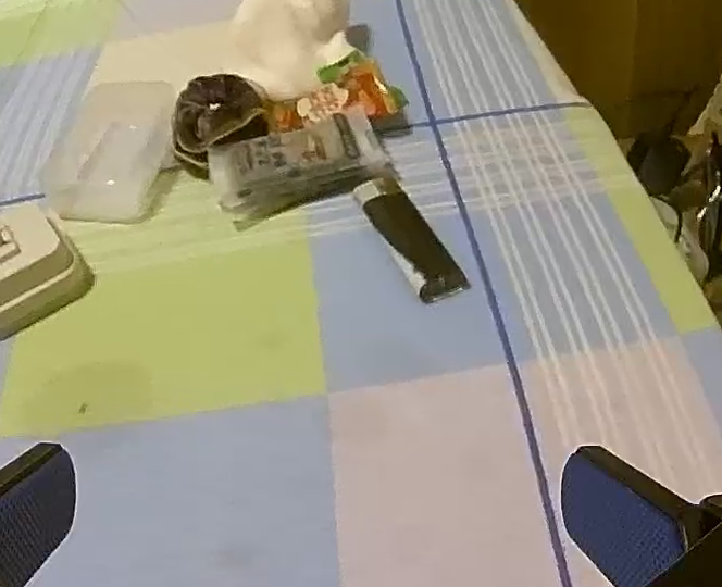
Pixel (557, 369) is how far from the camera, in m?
Approximately 0.321 m.
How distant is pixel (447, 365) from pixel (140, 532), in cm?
approx 13.8 cm
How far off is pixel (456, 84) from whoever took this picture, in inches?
I'd estimate 18.7 in.
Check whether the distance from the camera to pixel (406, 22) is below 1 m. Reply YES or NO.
YES
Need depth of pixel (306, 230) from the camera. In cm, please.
It's about 40.0 cm away.
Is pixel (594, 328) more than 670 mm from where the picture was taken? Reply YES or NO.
NO
